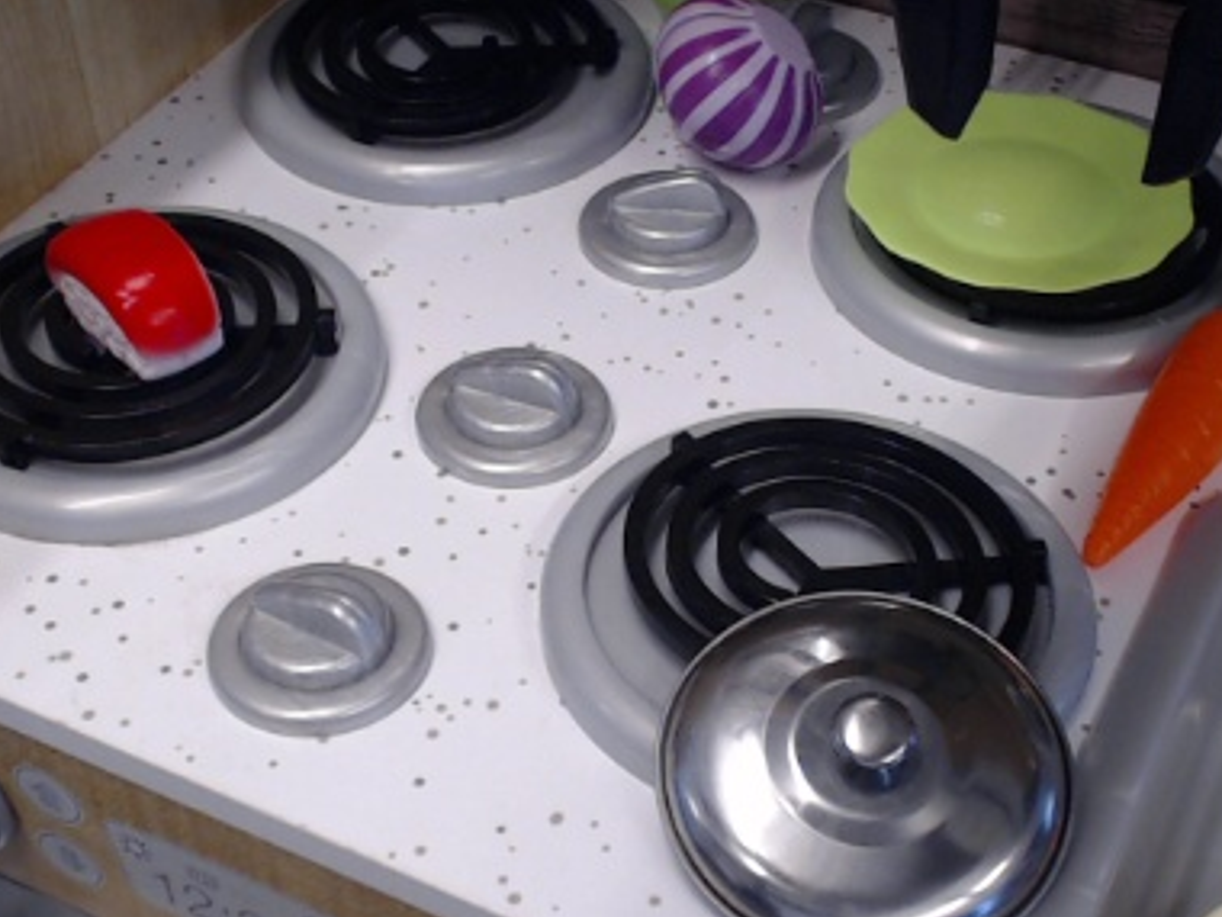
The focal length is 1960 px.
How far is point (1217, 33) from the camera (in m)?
0.384
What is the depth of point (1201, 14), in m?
0.383
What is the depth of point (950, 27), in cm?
40.9
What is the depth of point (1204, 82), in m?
0.393
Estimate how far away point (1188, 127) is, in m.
0.403
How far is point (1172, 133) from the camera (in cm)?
40.6
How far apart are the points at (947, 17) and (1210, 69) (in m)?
0.055
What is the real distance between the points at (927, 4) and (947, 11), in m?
0.004
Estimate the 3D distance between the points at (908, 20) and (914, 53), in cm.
0.8
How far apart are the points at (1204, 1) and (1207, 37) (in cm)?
0.8
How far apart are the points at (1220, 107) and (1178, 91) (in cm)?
0.9
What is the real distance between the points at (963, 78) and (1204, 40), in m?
0.062
